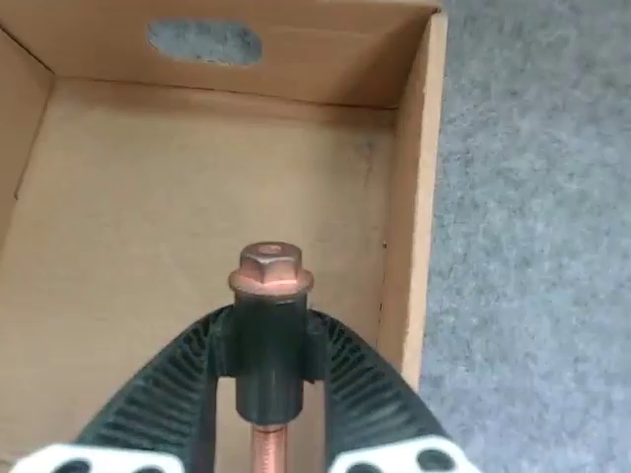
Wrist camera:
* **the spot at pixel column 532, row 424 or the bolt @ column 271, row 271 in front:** The bolt @ column 271, row 271.
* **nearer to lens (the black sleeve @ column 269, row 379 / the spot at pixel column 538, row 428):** The black sleeve @ column 269, row 379.
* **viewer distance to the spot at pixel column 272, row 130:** 22.7 cm.
